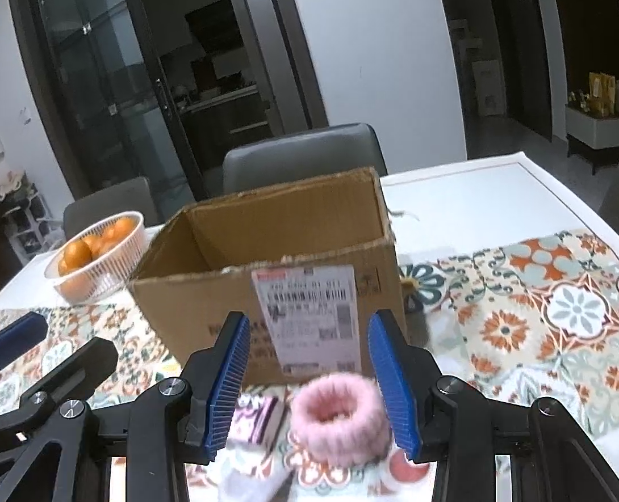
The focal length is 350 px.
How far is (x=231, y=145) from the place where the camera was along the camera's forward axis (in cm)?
343.4

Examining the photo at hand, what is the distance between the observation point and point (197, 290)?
10.57 inches

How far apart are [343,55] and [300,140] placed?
776mm

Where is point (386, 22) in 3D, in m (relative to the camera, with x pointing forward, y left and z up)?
(1.154, -0.310, 0.904)

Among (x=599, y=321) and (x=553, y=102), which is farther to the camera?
(x=553, y=102)

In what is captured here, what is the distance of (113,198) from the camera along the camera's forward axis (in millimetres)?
844

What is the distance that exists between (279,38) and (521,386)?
5.051 ft

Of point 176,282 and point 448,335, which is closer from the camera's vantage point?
point 176,282

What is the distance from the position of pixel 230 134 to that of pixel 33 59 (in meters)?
2.228

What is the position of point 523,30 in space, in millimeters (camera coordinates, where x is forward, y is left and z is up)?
(2092, -1817, 1814)

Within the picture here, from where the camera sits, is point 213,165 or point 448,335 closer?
point 448,335

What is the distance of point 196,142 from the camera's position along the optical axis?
3397 mm

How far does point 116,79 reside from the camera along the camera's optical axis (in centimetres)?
147.7

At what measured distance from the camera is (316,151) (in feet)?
2.380

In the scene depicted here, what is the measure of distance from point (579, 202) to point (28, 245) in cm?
260.1

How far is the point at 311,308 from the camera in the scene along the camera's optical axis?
267 millimetres

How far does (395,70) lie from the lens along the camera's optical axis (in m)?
1.267
